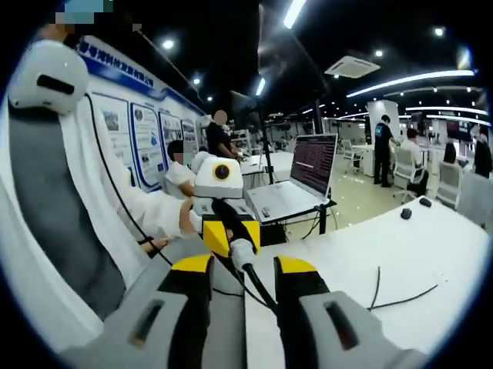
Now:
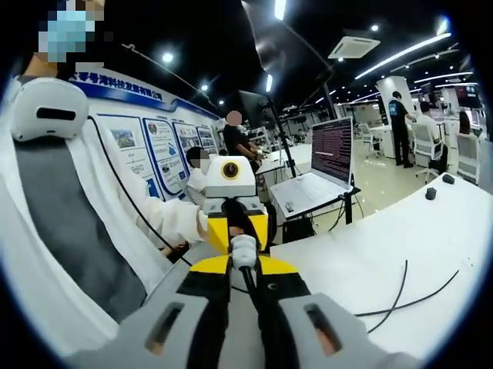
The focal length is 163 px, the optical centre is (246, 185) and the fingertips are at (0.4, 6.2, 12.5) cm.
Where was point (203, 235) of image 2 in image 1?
[186, 232]
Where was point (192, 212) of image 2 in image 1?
[175, 207]
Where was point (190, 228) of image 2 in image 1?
[171, 223]
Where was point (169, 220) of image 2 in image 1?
[151, 212]
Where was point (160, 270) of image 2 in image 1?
[139, 264]
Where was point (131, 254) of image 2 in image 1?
[112, 245]
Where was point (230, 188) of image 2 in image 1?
[219, 189]
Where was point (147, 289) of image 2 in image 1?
[126, 283]
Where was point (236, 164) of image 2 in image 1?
[227, 166]
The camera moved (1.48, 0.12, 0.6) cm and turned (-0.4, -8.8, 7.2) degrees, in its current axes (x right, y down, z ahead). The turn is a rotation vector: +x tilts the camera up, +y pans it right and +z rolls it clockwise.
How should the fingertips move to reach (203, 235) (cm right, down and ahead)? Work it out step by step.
In image 1: (186, 232)
Lens distortion: too large to triangulate
Estimated depth ≈ 31.2 cm
Right of the camera ≈ -8.7 cm
Down from the camera ≈ 10.3 cm
Offset = (right, down, depth) - fingertips = (-8.7, 10.3, 31.2) - (0.4, 6.2, 12.5) = (-9.1, 4.1, 18.7) cm
If I closed now, would that point be between the fingertips? no
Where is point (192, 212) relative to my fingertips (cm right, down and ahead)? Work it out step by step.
In image 1: (175, 207)
Lens distortion: too large to triangulate
Estimated depth ≈ 31.7 cm
Right of the camera ≈ -11.1 cm
Down from the camera ≈ 5.6 cm
Offset = (right, down, depth) - fingertips = (-11.1, 5.6, 31.7) - (0.4, 6.2, 12.5) = (-11.5, -0.6, 19.2) cm
If I closed now, would that point be between the fingertips? no
